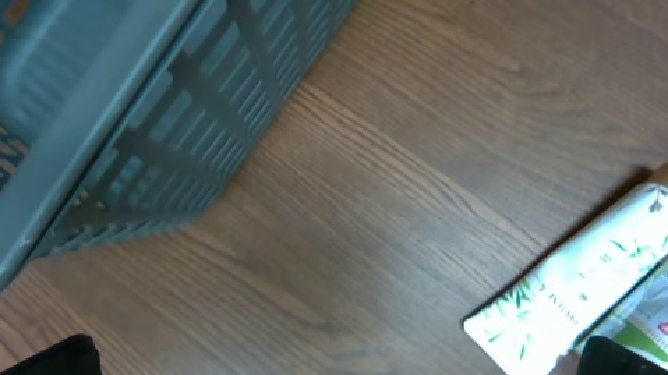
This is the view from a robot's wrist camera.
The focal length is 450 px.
What distance separates the spot at (338, 198) from the camera? 15.8 inches
What distance is the spot at (547, 208) from the camera at? 15.4 inches
Compute the depth of the spot at (413, 266) in camera coordinates. 15.3 inches
Say which is more distant from the camera: the spot at (636, 14) or the spot at (94, 73). the spot at (636, 14)
How far from the camera would you say the spot at (382, 173) is? 15.8 inches
More than 6.6 inches between the camera and the spot at (427, 258)? yes
